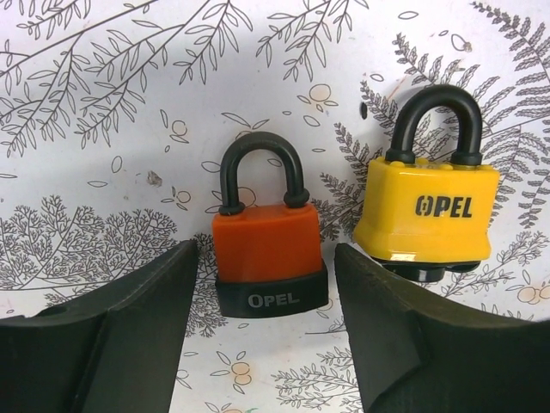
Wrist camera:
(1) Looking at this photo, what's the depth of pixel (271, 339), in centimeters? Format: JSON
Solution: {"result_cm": 17.1}
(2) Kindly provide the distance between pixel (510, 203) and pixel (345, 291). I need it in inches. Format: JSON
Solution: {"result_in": 3.4}
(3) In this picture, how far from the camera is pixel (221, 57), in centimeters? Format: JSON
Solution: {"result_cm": 12.3}
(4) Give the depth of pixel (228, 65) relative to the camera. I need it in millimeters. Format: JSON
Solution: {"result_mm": 124}
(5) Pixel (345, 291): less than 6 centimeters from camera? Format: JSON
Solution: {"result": false}
